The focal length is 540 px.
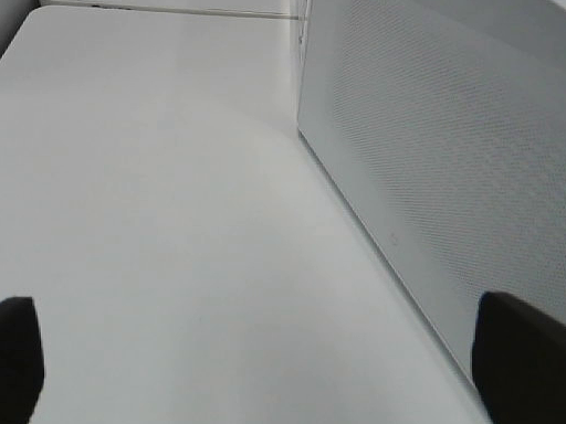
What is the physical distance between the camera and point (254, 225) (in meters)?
0.455

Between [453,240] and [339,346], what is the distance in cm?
10.9

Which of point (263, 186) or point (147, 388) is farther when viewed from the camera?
point (263, 186)

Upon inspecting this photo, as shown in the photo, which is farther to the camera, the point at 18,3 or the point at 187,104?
the point at 18,3

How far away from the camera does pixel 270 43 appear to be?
24.95 inches

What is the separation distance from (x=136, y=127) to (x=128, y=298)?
0.196m

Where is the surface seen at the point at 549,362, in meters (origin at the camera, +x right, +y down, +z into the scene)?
(0.046, 0.026, 0.097)

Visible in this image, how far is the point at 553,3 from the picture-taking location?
22.7cm

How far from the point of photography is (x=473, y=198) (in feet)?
1.033

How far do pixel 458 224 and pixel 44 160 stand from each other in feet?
1.197

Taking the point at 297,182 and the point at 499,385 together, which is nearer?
the point at 499,385

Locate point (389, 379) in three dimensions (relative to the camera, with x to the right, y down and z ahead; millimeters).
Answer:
(71, 112, 373)

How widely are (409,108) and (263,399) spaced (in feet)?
0.687

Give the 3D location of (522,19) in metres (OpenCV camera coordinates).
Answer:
(0.106, -0.086, 0.246)

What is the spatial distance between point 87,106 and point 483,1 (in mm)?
408

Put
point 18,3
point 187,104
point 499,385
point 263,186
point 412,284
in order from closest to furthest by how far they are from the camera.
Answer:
point 499,385
point 412,284
point 263,186
point 187,104
point 18,3

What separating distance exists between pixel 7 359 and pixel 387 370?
31.0 centimetres

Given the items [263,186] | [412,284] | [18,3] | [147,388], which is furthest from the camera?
[18,3]

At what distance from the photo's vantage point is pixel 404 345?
1.281 feet

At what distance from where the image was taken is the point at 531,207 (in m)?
0.276

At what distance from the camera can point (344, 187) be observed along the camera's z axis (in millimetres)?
477

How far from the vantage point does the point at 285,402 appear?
0.359m

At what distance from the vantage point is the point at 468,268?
34.0 cm
